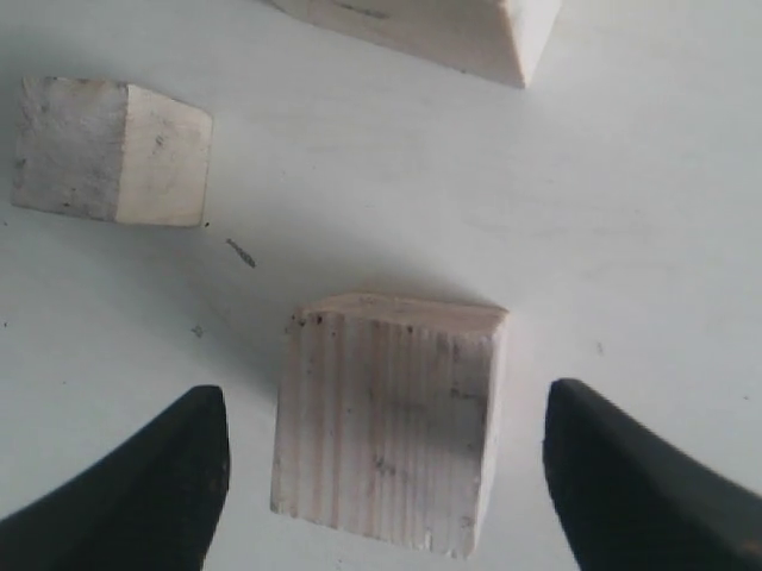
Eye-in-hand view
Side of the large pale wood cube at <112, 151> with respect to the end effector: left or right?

Left.

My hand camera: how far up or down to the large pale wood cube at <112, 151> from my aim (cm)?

4.5 cm up.

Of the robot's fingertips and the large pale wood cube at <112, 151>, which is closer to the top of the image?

The large pale wood cube at <112, 151>.

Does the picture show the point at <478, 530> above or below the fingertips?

Below.

